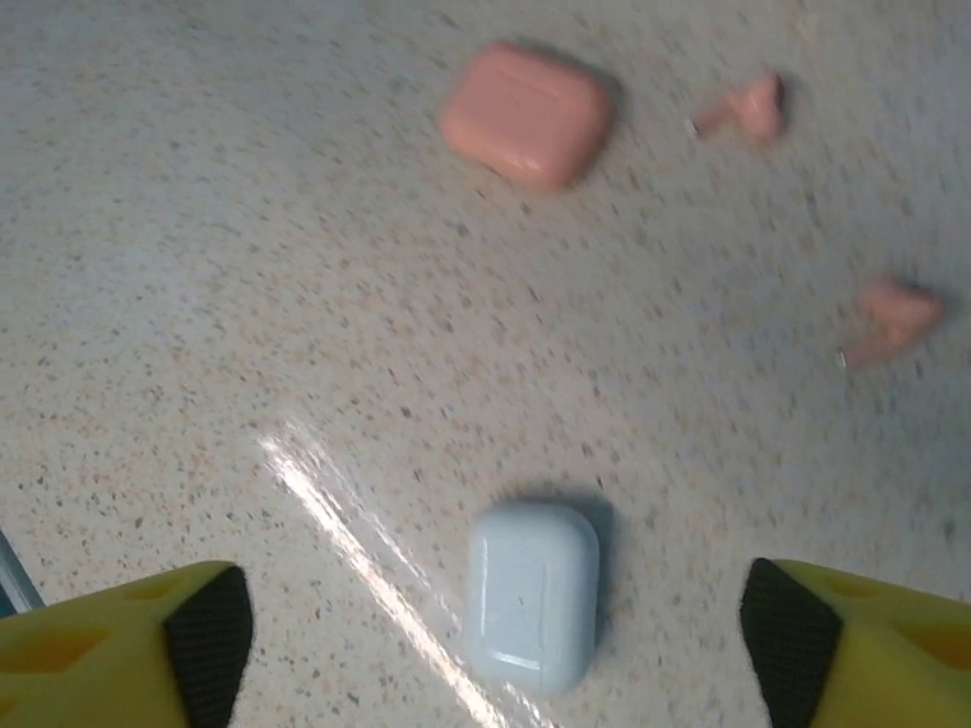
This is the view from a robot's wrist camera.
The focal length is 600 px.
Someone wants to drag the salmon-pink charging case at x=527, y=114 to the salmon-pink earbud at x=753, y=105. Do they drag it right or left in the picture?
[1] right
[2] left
[1]
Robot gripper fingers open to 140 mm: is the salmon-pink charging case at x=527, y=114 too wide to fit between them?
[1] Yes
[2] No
[2]
